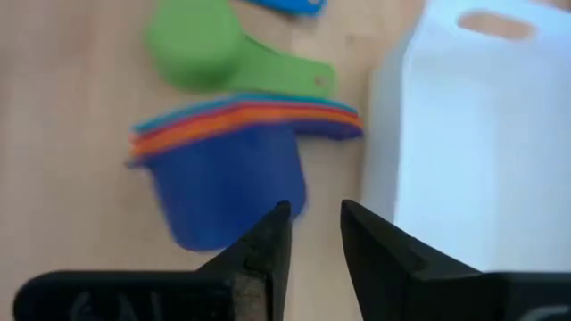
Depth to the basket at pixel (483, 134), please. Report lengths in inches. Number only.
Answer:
9.7
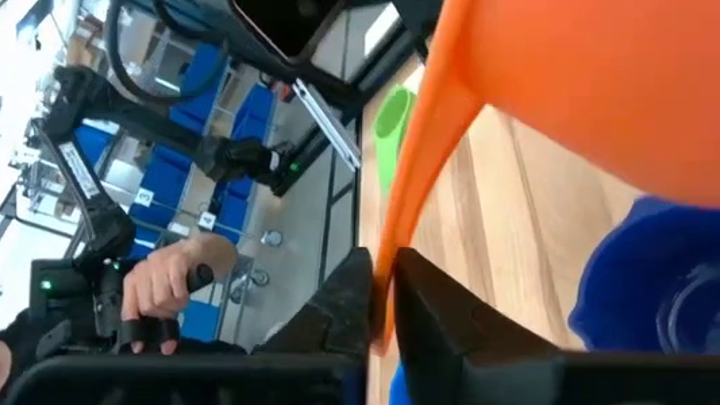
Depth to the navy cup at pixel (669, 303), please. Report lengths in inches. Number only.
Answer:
8.4
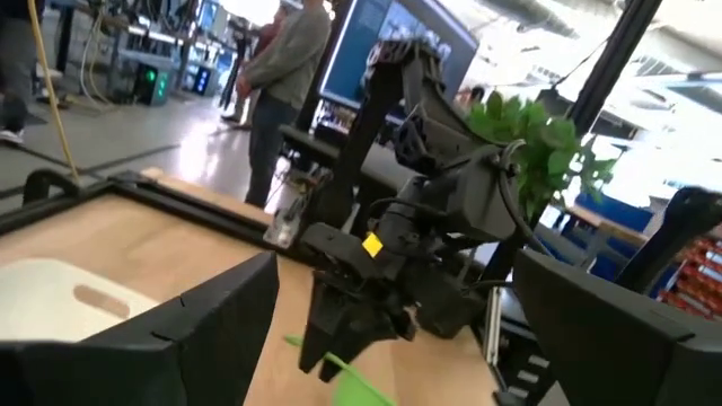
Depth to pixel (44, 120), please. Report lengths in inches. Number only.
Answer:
116.3
